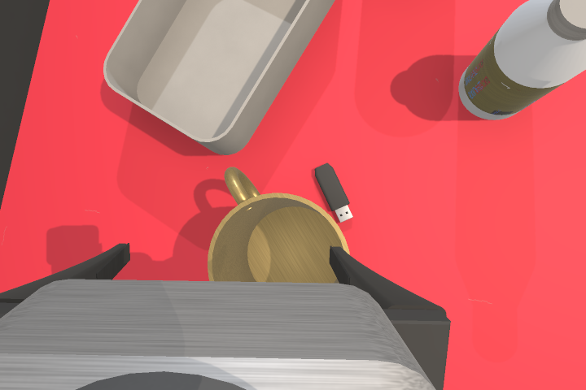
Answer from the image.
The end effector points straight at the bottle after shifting 17.6 cm to the right and 8.8 cm up.
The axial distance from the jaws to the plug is 19.6 cm.
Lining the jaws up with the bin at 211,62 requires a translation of 3.5 cm to the left and 10.7 cm up.
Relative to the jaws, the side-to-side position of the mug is 2.4 cm to the right.
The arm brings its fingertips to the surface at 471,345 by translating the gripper 18.6 cm to the right, 13.0 cm down and 15.0 cm forward.
